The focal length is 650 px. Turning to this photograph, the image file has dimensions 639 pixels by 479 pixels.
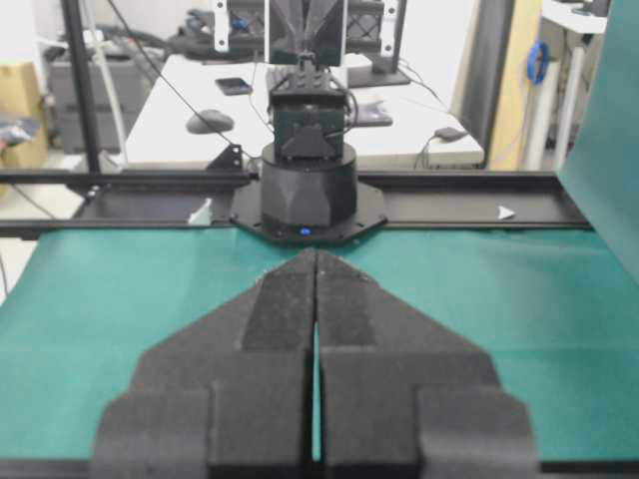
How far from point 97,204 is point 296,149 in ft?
1.009

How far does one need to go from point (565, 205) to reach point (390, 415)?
893 mm

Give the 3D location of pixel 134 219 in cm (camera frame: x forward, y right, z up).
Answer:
(83.4, -23.3, 3.9)

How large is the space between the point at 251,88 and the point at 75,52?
1.757 ft

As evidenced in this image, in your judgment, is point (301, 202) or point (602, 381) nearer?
point (602, 381)

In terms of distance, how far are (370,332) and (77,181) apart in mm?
908

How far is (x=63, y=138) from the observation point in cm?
331.3

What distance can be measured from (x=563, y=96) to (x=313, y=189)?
6.626ft

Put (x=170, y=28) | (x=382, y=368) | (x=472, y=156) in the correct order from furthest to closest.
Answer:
(x=170, y=28) → (x=472, y=156) → (x=382, y=368)

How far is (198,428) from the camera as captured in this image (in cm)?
7.9

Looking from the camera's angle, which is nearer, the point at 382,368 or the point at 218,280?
the point at 382,368

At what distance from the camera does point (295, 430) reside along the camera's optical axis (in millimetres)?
84

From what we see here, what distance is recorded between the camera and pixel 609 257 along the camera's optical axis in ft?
2.534

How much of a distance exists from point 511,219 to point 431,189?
133 millimetres

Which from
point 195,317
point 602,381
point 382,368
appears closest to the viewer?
point 382,368

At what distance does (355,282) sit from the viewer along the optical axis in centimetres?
12.7

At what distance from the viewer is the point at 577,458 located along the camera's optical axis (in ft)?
1.624

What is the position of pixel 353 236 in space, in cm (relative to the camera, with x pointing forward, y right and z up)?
(78.5, 4.6, 1.6)

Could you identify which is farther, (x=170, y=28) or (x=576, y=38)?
(x=170, y=28)

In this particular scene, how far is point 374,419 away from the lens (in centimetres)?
8.2

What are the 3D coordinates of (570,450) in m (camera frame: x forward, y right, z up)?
(0.507, 0.200, -0.158)

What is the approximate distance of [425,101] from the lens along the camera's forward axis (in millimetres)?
1361

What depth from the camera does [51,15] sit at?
131.30 inches
